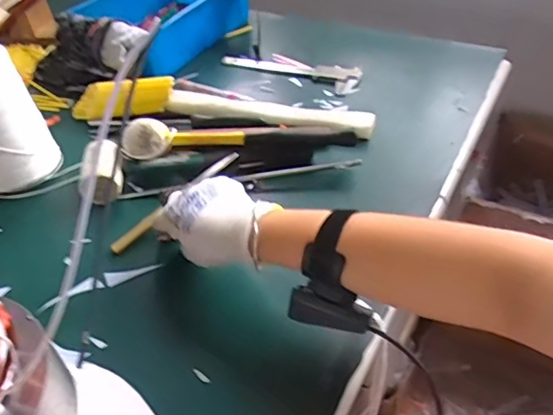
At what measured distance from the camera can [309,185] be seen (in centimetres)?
63.6

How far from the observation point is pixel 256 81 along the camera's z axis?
2.786 ft

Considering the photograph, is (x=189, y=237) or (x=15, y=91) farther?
(x=15, y=91)

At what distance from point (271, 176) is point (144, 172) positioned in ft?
0.522

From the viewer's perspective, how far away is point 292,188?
639 mm

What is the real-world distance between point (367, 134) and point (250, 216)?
294mm

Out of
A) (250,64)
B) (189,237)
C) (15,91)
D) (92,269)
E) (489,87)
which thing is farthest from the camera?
(250,64)

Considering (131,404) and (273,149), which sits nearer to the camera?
(131,404)

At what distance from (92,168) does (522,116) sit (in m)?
1.036

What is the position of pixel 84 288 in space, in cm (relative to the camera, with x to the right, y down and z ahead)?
(-20.0, 8.4, 53.4)

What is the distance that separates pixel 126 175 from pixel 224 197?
216 millimetres

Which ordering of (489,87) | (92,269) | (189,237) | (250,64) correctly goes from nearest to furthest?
(189,237), (92,269), (489,87), (250,64)

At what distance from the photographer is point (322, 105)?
765 mm

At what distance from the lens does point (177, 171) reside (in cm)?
64.2

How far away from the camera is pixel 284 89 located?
814mm

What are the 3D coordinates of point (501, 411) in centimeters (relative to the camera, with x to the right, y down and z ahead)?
(51.9, 47.1, 121.3)

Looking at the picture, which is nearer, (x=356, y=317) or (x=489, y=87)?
(x=356, y=317)

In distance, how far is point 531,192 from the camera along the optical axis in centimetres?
137.9

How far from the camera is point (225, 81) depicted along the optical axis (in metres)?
0.853

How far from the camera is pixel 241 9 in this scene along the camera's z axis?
93.9 cm

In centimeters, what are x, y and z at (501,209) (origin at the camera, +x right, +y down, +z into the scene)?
(44.3, 0.3, 103.3)

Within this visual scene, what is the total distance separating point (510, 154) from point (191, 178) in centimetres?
96.7

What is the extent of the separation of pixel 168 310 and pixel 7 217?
276 mm
